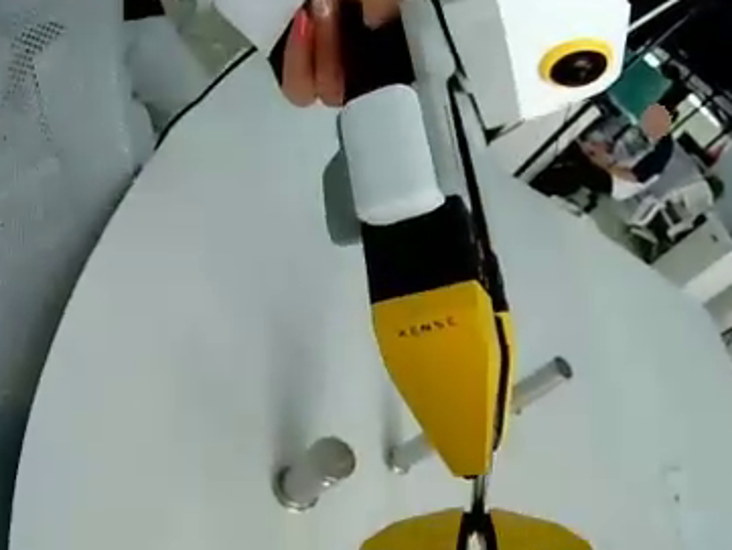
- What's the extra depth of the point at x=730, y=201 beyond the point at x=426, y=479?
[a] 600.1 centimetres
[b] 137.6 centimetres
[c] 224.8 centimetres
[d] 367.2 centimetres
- d
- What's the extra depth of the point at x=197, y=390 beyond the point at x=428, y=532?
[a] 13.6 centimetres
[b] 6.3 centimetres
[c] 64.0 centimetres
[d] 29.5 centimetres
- a
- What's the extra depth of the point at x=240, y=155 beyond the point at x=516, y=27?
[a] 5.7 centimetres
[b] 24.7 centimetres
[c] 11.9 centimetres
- b
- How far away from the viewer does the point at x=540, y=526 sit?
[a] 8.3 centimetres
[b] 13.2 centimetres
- a
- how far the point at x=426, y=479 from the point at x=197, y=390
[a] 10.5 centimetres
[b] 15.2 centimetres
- b
